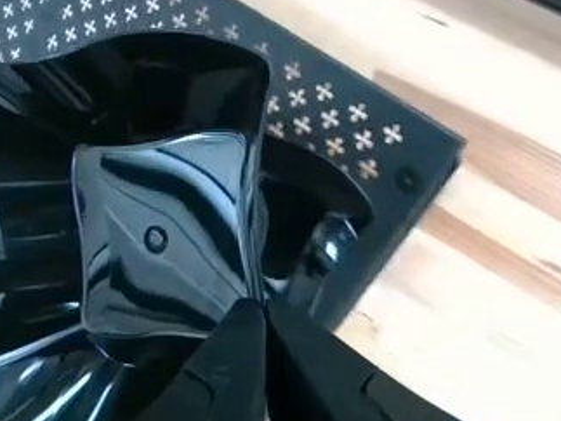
Query: Given the point at column 513, row 204 and the glossy plate near column 105, row 286, return the one closer to the camera.
Result: glossy plate near column 105, row 286
Query: Distance of the point at column 381, row 300 from the lens, in m? Number only.
Result: 0.360
Query: what is distance between the glossy plate near column 105, row 286 and the point at column 381, row 300
Answer in m. Number only.
Result: 0.256
Query: camera distance: the point at column 480, row 183 less than the point at column 191, row 155? Write 1 for yes and 0 for no.
Result: 0
Query: does the point at column 290, row 56 sit further than 0.1 m away from the lens
Write 1 for yes and 0 for no.
Result: 1
Query: In this picture, how far from the camera is the point at column 32, row 233, in m? Number only.
Result: 0.139
Query: What distance is the point at column 322, row 206 from the camera at, in m? Number only.
Result: 0.213
